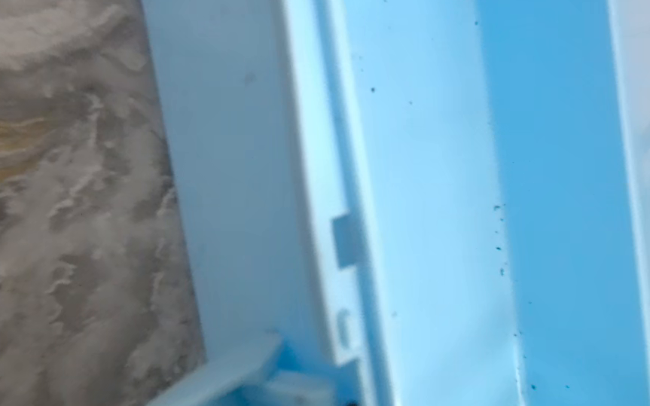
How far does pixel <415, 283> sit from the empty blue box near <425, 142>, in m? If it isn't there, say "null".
Approximately 0.046 m.

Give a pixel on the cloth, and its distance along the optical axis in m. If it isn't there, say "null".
null

